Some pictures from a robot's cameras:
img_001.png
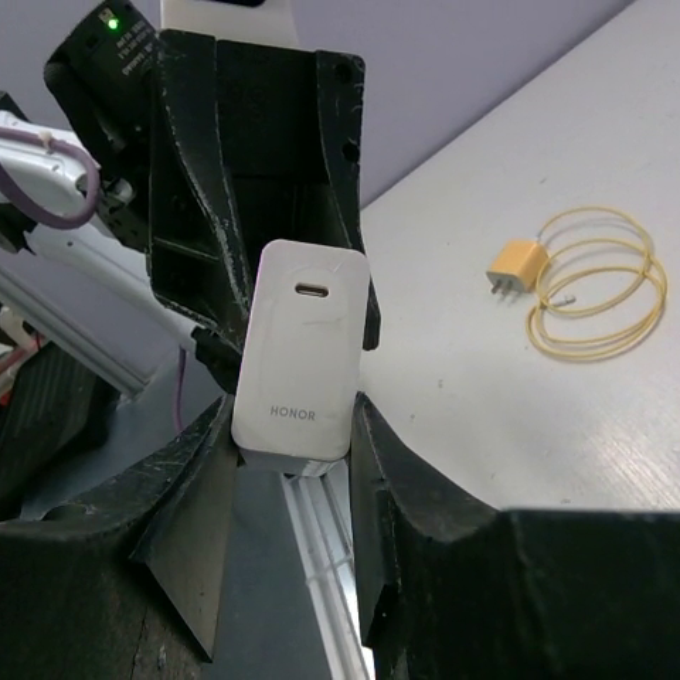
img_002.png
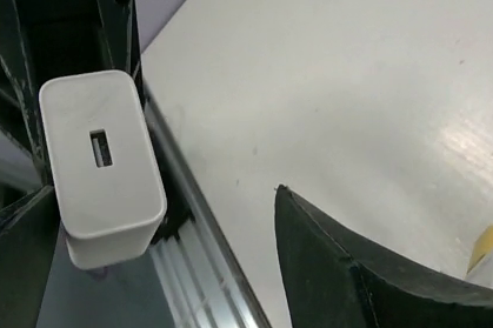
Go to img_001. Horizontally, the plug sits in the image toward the right.
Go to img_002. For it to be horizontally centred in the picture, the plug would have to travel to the right.
